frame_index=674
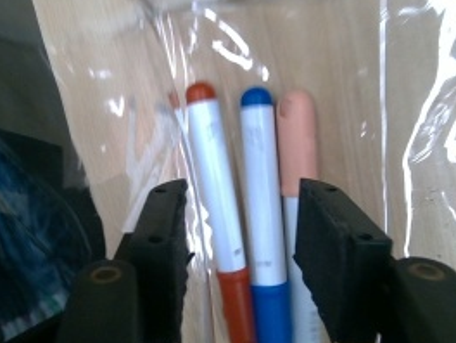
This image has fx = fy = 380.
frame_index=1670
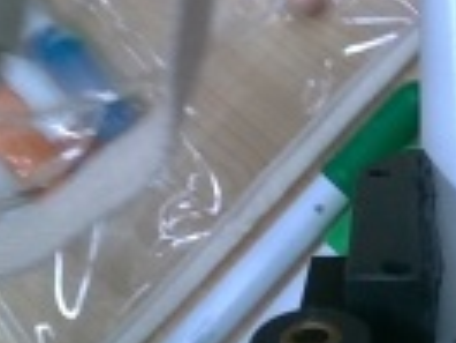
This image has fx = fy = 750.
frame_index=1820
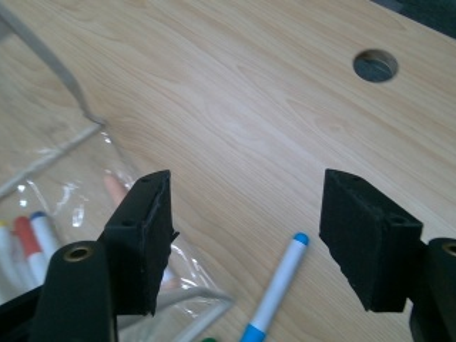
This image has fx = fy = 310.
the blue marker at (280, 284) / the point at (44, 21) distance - 18.3 inches.
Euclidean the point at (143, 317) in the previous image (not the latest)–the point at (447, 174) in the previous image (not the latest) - 7.3 inches.
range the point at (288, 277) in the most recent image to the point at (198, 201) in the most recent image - 4.3 inches.
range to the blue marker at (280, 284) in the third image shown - 10.4 inches.
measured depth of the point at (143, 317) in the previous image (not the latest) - 10.9 inches.
